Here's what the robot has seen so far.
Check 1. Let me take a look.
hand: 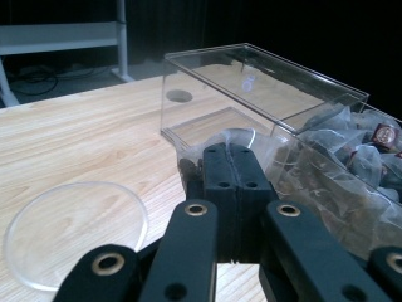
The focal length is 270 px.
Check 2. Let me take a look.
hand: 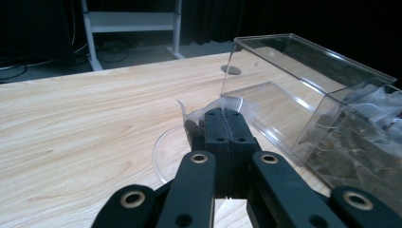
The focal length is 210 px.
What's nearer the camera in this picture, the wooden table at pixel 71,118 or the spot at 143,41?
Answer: the wooden table at pixel 71,118
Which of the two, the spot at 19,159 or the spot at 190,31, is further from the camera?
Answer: the spot at 190,31
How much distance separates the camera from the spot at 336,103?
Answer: 22.3 centimetres
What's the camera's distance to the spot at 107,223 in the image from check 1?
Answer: 25.5 centimetres
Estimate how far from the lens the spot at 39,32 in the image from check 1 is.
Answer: 142.0 centimetres
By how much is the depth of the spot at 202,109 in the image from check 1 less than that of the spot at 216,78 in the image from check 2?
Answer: 14.4 centimetres
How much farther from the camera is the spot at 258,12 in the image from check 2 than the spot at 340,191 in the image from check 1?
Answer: 107.4 centimetres
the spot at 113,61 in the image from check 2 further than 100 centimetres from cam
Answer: yes
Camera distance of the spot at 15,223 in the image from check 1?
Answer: 23.9 centimetres
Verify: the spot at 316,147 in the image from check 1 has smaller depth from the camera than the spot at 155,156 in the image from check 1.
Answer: yes
